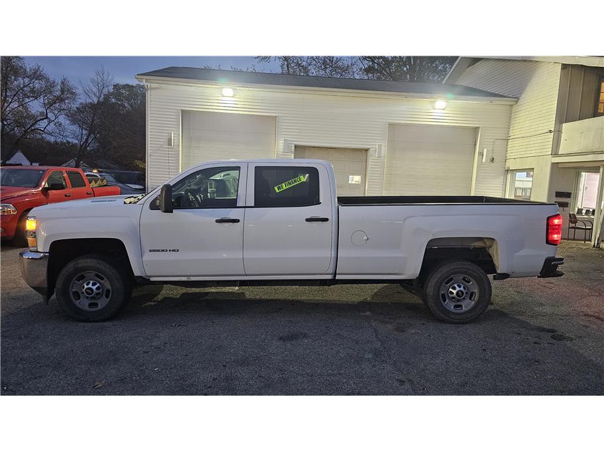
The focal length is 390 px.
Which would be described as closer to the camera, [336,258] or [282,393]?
[282,393]

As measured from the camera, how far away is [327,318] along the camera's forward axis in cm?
494

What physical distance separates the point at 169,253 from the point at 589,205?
1277 cm

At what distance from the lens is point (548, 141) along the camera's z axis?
37.3 ft

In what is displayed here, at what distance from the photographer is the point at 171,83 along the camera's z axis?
1170 cm

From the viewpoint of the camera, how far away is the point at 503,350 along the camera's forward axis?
4.11 metres

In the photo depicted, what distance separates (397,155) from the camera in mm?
13125

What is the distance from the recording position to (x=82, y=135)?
39219mm

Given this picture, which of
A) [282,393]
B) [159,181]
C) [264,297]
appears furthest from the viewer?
[159,181]

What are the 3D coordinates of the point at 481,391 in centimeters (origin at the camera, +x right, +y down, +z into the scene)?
(151, 139, 332)

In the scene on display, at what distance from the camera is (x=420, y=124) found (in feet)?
42.1

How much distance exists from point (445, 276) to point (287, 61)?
22.2 meters

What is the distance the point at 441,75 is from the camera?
27.4 meters

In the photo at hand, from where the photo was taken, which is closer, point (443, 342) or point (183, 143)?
point (443, 342)

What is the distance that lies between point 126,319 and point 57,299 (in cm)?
78

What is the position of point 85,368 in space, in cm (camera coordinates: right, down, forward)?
(-196, 129, 356)

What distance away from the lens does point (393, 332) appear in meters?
4.54

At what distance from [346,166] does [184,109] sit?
5332mm

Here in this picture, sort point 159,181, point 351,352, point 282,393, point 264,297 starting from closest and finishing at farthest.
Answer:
point 282,393
point 351,352
point 264,297
point 159,181

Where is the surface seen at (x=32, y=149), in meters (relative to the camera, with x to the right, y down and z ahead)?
(-25.11, -7.13, 36.81)

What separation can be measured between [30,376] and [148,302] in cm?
205

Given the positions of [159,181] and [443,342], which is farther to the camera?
[159,181]

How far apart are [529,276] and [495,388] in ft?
6.36
